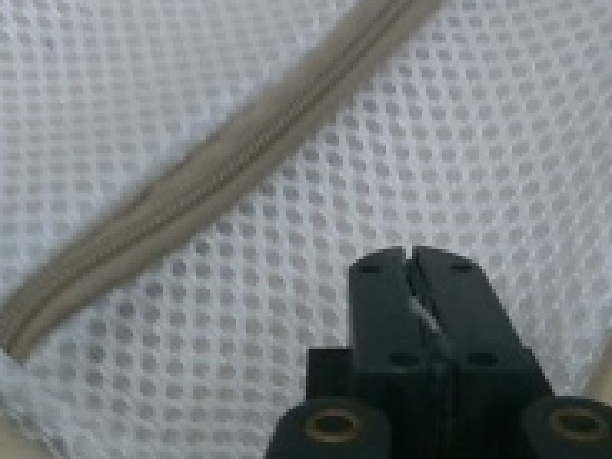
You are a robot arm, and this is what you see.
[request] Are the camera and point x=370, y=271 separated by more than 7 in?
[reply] no
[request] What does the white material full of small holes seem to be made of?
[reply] Mesh fabric
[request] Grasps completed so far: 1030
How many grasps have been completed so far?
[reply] 1030 grasps
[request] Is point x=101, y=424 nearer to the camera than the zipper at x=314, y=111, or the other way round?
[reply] Between the zipper at x=314, y=111 and point x=101, y=424, the one closer to the camera is point x=101, y=424.
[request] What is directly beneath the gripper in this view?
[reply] A white surface full of small holes lies beneath it.
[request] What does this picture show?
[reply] A black gripper is held over white mesh fabric that has a tan zipper running diagonally across it.
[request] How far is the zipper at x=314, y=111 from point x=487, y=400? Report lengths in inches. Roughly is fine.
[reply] From the zipper at x=314, y=111 to point x=487, y=400 it is 3 in.
